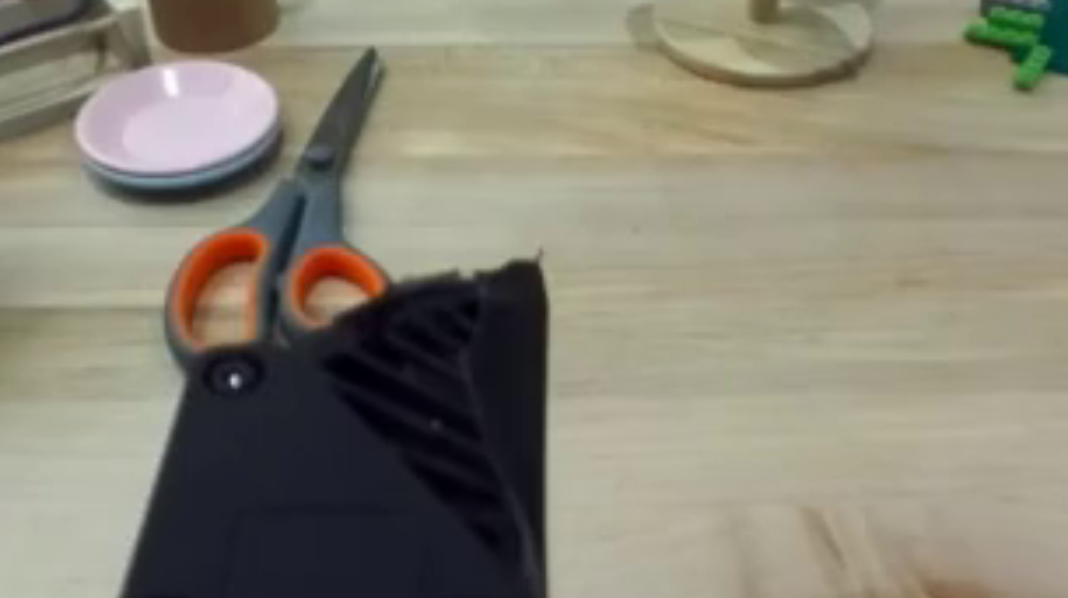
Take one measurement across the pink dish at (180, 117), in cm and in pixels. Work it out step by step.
Real span: about 7.9 cm
Opposite edges: (74, 129), (276, 109)
Span in the image = sqrt((276 - 74)^2 + (129 - 109)^2) = 203 px
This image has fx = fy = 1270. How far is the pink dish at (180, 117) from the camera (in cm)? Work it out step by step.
Distance from the camera = focal length * real span / span in the image = 1270 * 7.9 / 203 = 49.4 cm
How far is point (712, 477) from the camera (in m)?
0.38
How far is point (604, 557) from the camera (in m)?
0.36
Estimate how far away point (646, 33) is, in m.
0.60
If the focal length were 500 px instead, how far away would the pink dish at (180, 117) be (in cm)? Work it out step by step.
Distance from the camera = focal length * real span / span in the image = 500 * 7.9 / 203 = 19.5 cm
